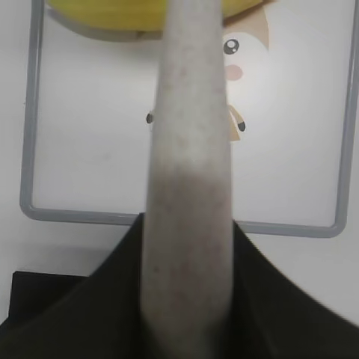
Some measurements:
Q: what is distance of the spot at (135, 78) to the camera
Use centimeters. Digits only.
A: 24.6
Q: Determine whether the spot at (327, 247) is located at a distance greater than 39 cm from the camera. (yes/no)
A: no
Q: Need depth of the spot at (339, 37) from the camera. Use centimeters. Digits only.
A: 24.5
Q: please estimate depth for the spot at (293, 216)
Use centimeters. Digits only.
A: 25.5
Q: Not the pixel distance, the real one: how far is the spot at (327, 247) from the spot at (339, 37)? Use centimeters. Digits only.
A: 14.5
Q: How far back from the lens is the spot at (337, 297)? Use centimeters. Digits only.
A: 26.3
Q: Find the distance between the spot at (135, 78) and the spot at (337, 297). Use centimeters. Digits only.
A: 20.9
